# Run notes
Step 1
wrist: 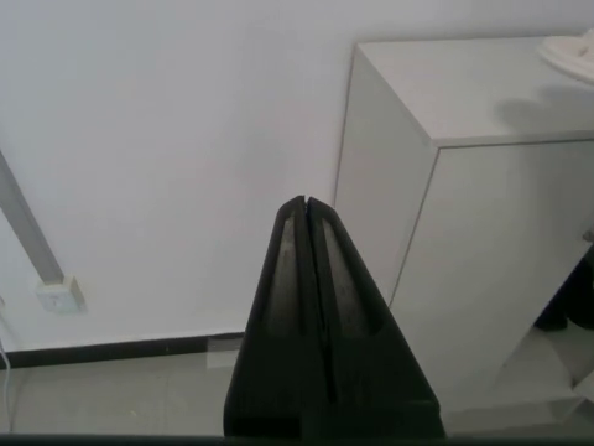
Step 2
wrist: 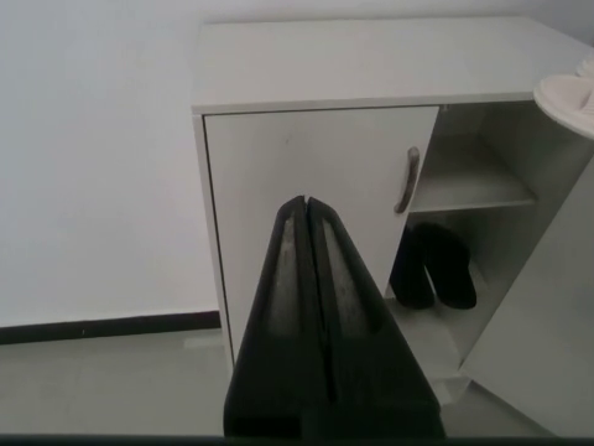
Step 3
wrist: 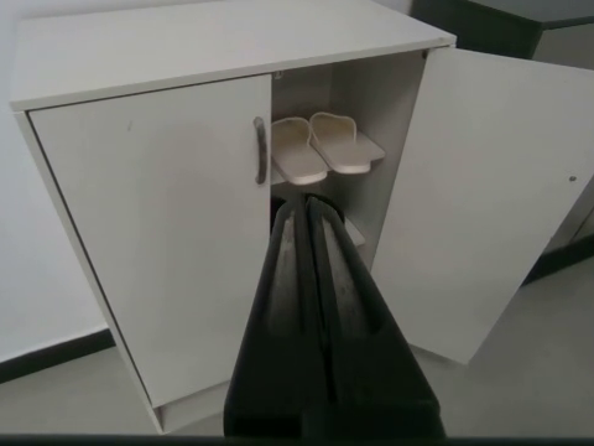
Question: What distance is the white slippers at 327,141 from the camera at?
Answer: 64.0 cm

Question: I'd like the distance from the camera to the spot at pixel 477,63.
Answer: 48.5 cm

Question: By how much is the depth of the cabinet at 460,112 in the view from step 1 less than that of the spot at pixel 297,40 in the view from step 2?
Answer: 10.0 cm

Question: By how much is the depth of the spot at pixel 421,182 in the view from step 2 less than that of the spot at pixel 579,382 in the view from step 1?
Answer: 21.6 cm

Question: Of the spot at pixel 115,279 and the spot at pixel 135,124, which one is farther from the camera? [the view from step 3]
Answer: the spot at pixel 115,279

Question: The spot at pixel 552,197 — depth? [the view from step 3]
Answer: 55.0 cm

